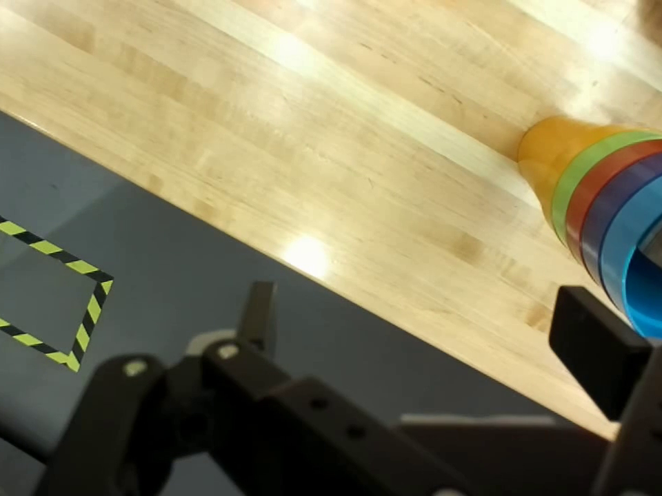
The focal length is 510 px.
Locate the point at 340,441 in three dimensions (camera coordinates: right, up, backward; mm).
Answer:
(1, -31, -80)

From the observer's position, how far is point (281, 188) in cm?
49.8

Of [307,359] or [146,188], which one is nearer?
[146,188]

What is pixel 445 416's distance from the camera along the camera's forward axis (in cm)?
175.1

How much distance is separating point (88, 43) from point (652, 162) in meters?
0.466

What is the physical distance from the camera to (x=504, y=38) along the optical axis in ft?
1.396

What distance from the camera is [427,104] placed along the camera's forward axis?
45.3cm

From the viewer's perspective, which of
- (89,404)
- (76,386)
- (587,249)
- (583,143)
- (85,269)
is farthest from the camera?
(76,386)

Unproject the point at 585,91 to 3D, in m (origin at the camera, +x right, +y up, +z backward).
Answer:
(0.216, 0.133, -0.432)

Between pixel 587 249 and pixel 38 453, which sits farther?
pixel 38 453

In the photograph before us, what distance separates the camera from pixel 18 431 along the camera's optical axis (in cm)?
202.2

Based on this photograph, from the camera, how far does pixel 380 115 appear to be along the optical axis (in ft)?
1.513

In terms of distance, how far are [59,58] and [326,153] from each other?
0.884 ft

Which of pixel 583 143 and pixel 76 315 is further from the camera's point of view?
pixel 76 315

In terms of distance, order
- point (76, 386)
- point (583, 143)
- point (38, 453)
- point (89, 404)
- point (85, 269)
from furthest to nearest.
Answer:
point (38, 453) → point (76, 386) → point (85, 269) → point (583, 143) → point (89, 404)

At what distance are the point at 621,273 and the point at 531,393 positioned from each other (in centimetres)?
35.8

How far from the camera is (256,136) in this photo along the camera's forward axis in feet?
1.578

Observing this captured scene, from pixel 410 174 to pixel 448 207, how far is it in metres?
0.048

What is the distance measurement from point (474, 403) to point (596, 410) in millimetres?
1246

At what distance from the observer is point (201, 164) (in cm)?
49.8

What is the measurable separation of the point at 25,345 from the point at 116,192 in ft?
2.459

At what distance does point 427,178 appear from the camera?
47.8cm

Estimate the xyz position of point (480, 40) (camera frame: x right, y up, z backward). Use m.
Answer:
(0.126, 0.175, -0.428)
